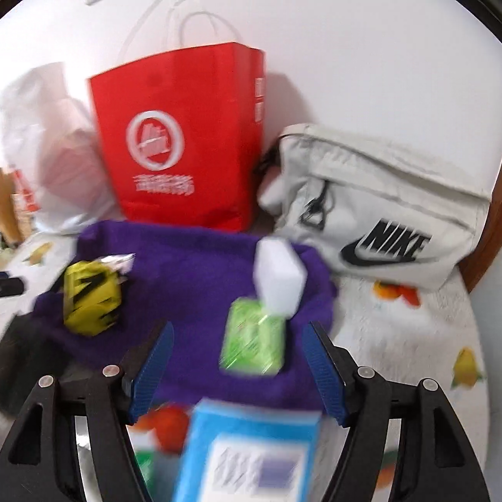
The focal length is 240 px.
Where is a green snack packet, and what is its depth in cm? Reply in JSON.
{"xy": [253, 344], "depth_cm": 20.9}
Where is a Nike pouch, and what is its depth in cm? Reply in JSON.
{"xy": [384, 211], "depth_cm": 23.2}
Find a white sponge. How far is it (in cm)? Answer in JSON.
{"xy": [279, 274], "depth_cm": 21.4}
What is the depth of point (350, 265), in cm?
28.5
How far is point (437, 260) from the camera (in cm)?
23.5
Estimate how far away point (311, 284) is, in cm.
24.8
